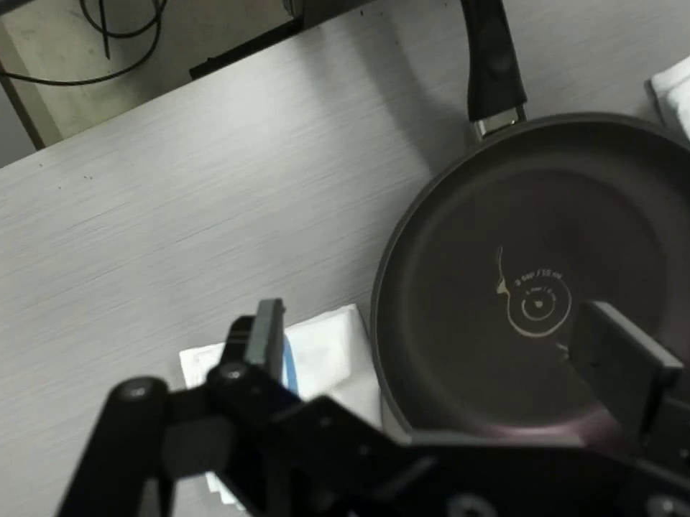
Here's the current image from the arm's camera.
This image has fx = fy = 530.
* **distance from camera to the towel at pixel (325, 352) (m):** 0.456
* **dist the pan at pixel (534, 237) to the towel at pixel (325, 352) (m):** 0.202
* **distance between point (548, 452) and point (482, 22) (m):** 0.314
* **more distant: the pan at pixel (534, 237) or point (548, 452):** pan at pixel (534, 237)
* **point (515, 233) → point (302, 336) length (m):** 0.202
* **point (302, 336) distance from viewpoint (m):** 0.458
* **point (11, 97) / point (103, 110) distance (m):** 0.201
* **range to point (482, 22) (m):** 0.344
